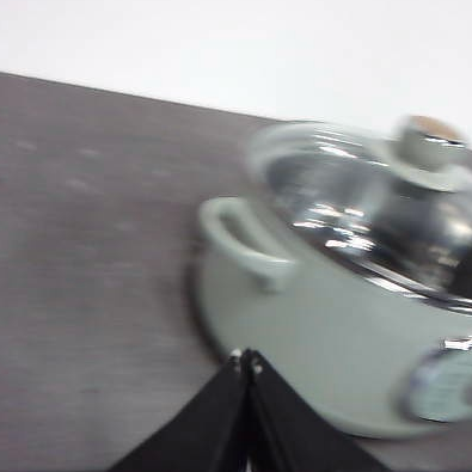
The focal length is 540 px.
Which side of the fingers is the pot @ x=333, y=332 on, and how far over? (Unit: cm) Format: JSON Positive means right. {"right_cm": 5.2}
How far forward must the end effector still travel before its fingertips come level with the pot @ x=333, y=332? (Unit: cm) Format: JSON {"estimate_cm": 17.2}
